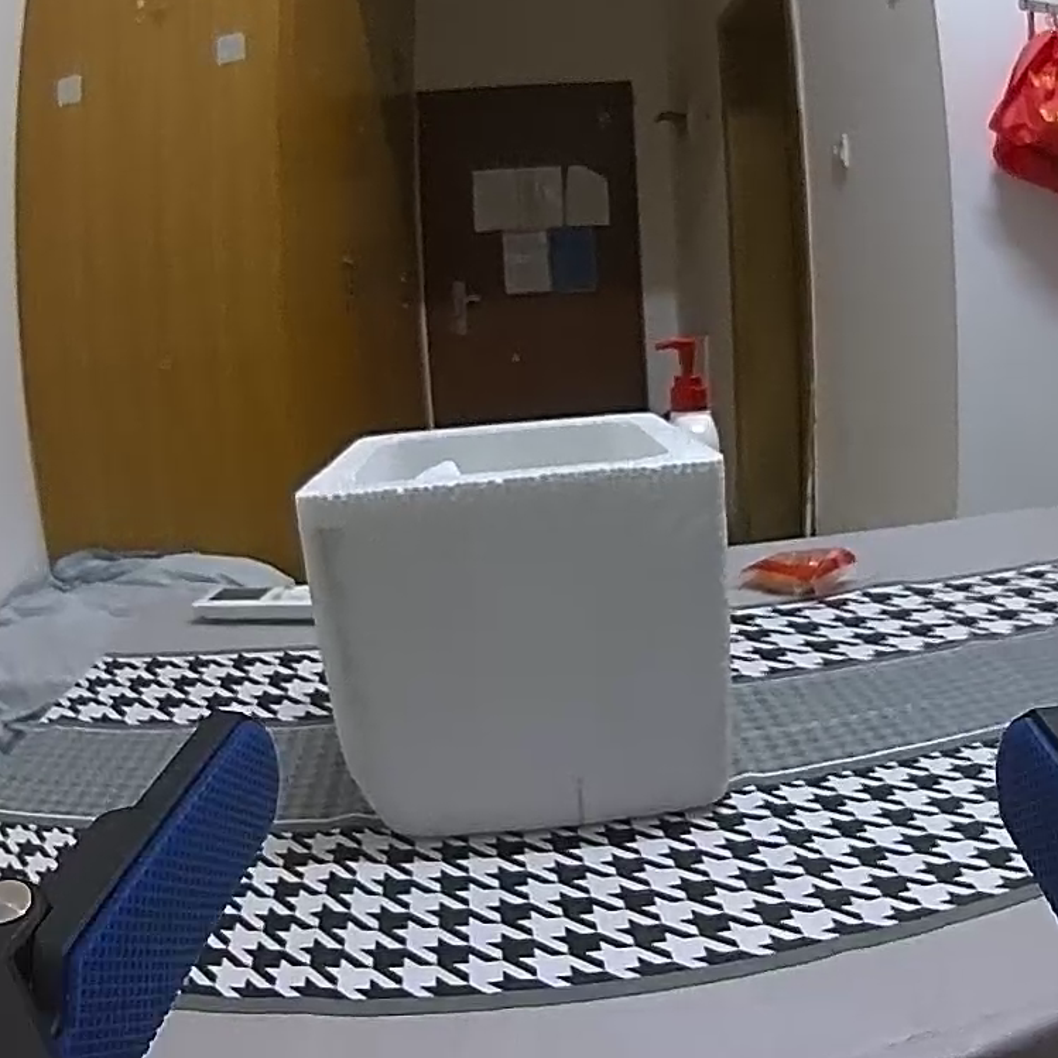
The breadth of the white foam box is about 0.169 metres.
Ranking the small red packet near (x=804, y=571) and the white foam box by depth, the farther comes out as the small red packet.
